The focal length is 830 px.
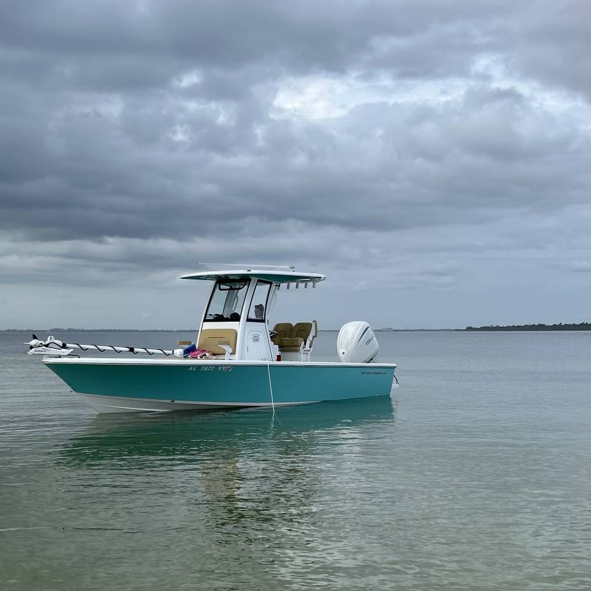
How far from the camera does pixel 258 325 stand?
27.1 meters

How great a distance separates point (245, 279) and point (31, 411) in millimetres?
10022

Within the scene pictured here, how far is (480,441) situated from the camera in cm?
2213

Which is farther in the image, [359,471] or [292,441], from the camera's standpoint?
[292,441]

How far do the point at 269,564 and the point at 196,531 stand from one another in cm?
199

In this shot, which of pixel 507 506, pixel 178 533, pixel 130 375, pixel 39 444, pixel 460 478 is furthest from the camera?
pixel 130 375

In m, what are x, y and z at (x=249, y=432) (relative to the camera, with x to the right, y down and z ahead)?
(-1.29, 3.86, 23.24)

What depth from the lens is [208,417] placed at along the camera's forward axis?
86.7 ft

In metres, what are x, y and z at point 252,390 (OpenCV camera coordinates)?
(-1.41, 3.11, 26.93)

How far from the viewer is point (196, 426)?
79.8 feet

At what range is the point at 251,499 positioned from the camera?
14.0m

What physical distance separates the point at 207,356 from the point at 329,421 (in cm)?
443

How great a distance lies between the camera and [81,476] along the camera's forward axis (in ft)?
52.9

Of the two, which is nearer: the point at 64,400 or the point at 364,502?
the point at 364,502

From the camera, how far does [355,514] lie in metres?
12.7

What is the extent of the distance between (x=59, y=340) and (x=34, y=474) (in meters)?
8.46

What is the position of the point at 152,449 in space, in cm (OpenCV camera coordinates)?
(-346, 373, 1983)

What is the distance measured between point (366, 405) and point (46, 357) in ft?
41.2

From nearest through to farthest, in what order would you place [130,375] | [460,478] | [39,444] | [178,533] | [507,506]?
[178,533], [507,506], [460,478], [39,444], [130,375]

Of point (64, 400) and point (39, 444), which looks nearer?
point (39, 444)

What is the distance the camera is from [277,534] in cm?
1131

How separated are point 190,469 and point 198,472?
346mm

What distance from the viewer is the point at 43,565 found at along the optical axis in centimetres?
948
